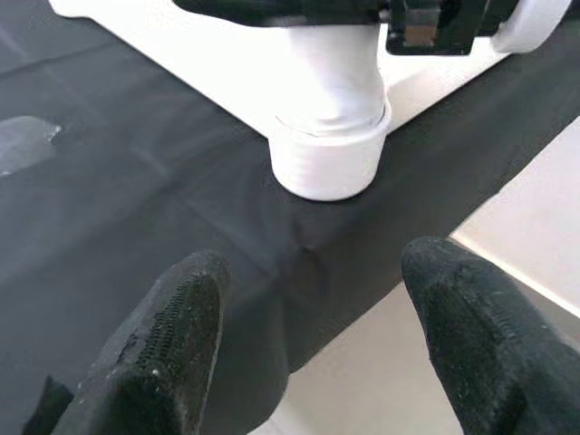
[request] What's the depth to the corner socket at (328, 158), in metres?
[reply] 0.175 metres
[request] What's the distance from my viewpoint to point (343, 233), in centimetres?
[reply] 19.6 centimetres
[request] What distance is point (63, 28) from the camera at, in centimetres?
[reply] 34.3 centimetres
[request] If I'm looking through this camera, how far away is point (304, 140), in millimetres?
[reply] 170 millimetres
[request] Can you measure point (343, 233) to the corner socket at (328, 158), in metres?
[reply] 0.043 metres
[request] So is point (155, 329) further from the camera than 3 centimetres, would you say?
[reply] yes
